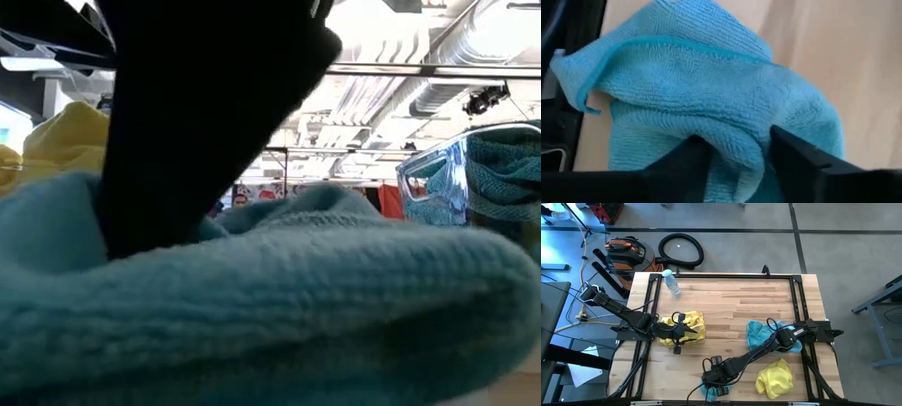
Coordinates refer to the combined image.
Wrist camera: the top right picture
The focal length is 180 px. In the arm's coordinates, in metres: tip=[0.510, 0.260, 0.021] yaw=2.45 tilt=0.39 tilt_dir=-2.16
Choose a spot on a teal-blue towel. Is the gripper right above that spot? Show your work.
Teal-blue towel: pixel (709, 84)
Where the gripper would land: (742, 133)
Error right in the picture: about -0.018 m
Error up in the picture: about 0.027 m
Picture right, in the arm's axes = (cos(yaw), sin(yaw)) = (cos(2.45), sin(2.45)) = (-0.770, 0.638)
Picture up, in the arm's axes = (-sin(yaw), cos(yaw)) = (-0.638, -0.770)
Move = error right * picture right + error up * picture up = -0.018 * (-0.770, 0.638) + 0.027 * (-0.638, -0.770) = (-0.003, -0.032) m
Target = tip + move = (0.510, 0.260) + (-0.003, -0.032) = (0.507, 0.228) m
Distance to move = sqrt((-0.003)^2 + (-0.032)^2) = 0.032 m
Lined up (within 0.02 m)? 0.032 >= 0.02, so no
